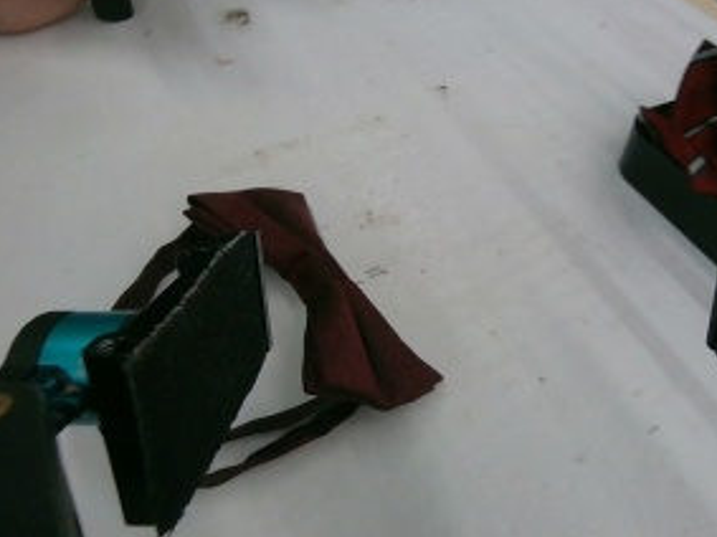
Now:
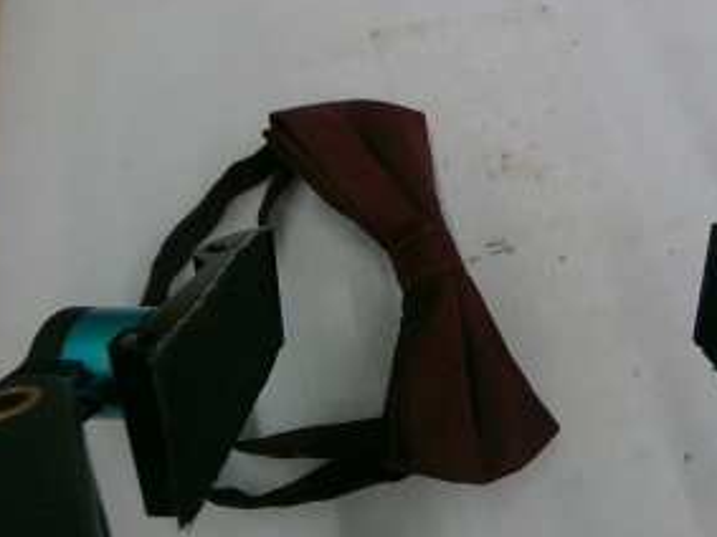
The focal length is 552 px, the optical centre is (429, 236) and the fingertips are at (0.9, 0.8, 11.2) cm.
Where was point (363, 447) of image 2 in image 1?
[294, 420]
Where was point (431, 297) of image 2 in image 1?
[326, 297]
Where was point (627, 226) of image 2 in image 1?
[466, 241]
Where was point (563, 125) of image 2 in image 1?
[407, 187]
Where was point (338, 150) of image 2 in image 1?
[242, 217]
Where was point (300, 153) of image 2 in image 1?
[213, 224]
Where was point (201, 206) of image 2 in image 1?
[138, 280]
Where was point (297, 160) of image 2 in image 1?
[212, 231]
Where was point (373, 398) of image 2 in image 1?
[297, 392]
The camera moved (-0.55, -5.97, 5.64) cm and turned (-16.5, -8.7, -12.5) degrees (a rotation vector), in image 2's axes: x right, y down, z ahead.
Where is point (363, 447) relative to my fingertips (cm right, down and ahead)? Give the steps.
Same point in image 1: (294, 420)
Lens distortion: small
Without the rotation = (294, 420) rotated by (16.5, 8.7, 12.5) degrees = (367, 231)
Disparity in y = 231 - 447 = -216 px
Pixels from centre = 231 - 236 = -5 px
Depth = (focal length × move down - pixels from centre × move ahead) / disparity = (552 × (-5.97) - (-5) × 5.64) / (-216) = (-3295.44 - (-28.2)) / (-216) = -3267.24 / (-216) = 15.1 cm
Right of the camera = (x - centre x) × depth / focal length = (363 - 429) × 15.1 / 552 = -1.8 cm
Down from the camera = (y - centre y) × depth / focal length = (447 - 236) × 15.1 / 552 = 5.8 cm
From the fingertips = (right, down, depth) - fingertips = (-1.8, 5.8, 15.1) - (0.9, 0.8, 11.2) = (-2.7, 5.0, 3.9) cm
If I closed now, would that point be between the fingertips? no
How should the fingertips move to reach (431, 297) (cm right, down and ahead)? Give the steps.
Same point in image 1: (326, 297)
Lens distortion: small
Without the rotation = (326, 297) rotated by (16.5, 8.7, 12.5) degrees = (417, 123)
Disparity in y = 123 - 297 = -174 px
Pixels from centre = 123 - 236 = -113 px
Depth = (focal length × move down - pixels from centre × move ahead) / disparity = (552 × (-5.97) - (-113) × 5.64) / (-174) = (-3295.44 - (-637.32)) / (-174) = -2658.12 / (-174) = 15.3 cm
Right of the camera = (x - centre x) × depth / focal length = (431 - 429) × 15.3 / 552 = 0.1 cm
Down from the camera = (y - centre y) × depth / focal length = (297 - 236) × 15.3 / 552 = 1.7 cm
From the fingertips = (right, down, depth) - fingertips = (0.1, 1.7, 15.3) - (0.9, 0.8, 11.2) = (-0.8, 0.9, 4.1) cm
If I closed now, would that point be between the fingertips? no
